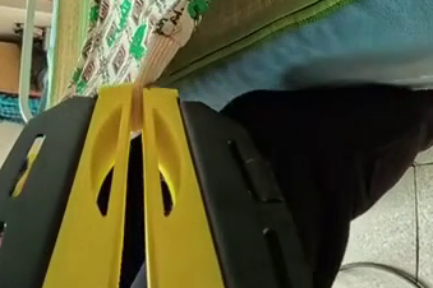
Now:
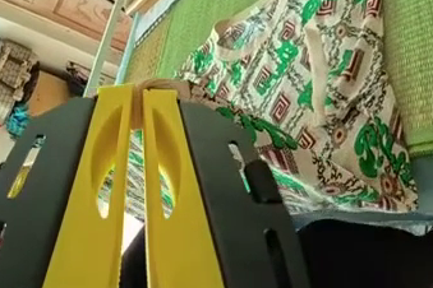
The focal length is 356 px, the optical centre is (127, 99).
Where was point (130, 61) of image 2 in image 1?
[60, 3]
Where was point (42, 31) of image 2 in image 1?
out of view
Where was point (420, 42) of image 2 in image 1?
out of view
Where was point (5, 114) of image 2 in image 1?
out of view
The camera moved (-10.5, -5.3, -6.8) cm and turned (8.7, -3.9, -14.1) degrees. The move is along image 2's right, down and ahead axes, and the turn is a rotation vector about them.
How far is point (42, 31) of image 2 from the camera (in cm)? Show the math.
In image 1: out of view, so can't triangulate
Estimated depth ≈ 264.8 cm
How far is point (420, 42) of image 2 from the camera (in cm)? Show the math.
In image 1: out of view, so can't triangulate
Estimated depth ≈ 32.9 cm
